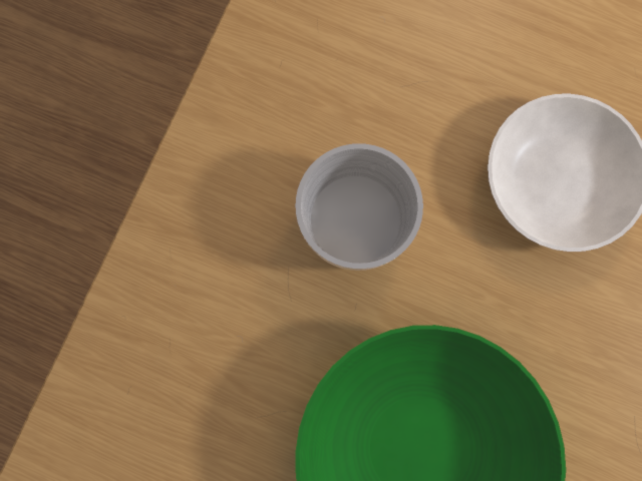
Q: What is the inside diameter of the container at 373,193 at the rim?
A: 86mm
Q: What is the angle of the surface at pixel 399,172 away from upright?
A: 4 degrees
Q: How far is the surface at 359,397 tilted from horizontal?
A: 33 degrees
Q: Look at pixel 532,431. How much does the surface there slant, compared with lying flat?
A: 54 degrees
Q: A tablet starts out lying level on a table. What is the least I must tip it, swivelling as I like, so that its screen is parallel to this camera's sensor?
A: 8 degrees
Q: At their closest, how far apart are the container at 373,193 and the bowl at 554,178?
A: 62mm
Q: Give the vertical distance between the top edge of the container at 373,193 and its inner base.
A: 58mm
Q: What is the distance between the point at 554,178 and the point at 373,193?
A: 151mm
